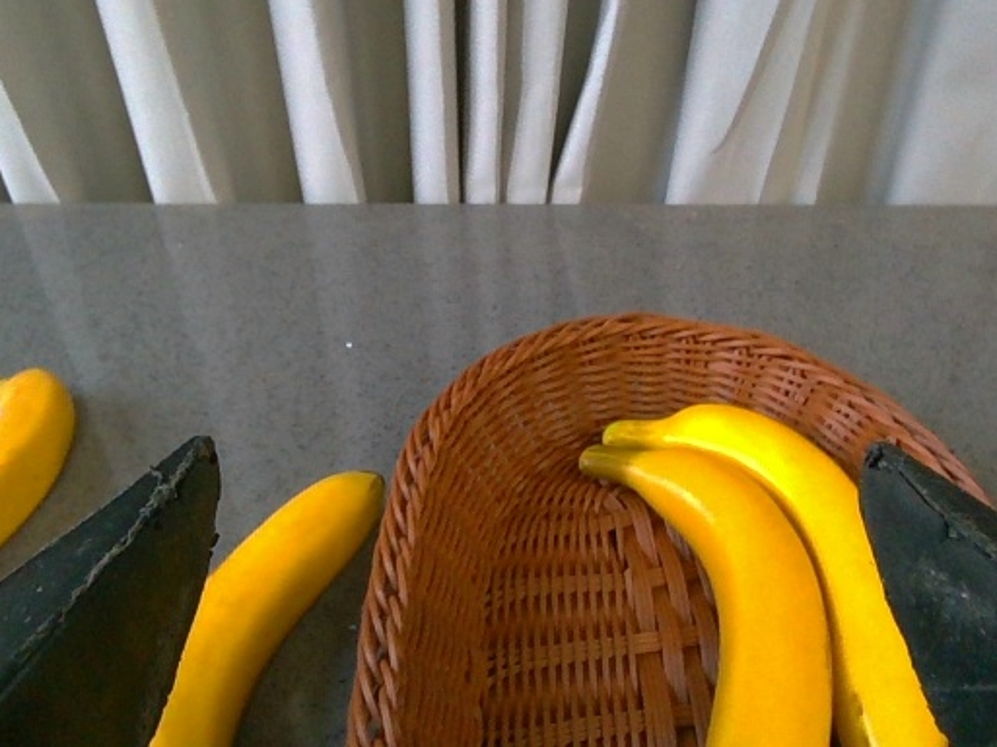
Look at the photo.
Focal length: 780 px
**Question:** For a student exercise: find the displacement, in the gripper frame, from the fingertips to the wicker basket seen at x=539, y=611. I need it in cm. No need to be exact.
**Answer:** right 2 cm / down 21 cm / forward 14 cm

